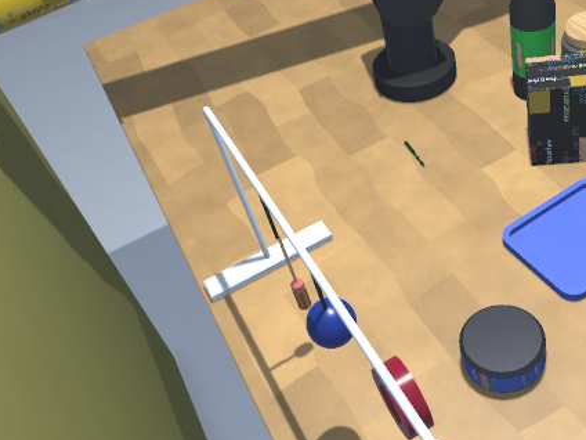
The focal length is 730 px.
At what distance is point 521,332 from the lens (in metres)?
0.70

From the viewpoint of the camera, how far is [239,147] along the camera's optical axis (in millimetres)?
1079

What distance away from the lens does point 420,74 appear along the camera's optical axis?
1.04 m

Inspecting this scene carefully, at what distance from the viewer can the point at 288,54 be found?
1223 millimetres

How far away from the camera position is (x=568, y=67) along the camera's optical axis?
83.2 cm

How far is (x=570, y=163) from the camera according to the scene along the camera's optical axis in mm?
889

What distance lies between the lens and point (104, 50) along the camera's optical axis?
1.38m

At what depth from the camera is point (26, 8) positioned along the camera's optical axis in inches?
34.79

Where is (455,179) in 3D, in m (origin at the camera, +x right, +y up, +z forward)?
(0.209, 0.053, 0.923)

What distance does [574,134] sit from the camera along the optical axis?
0.86 metres
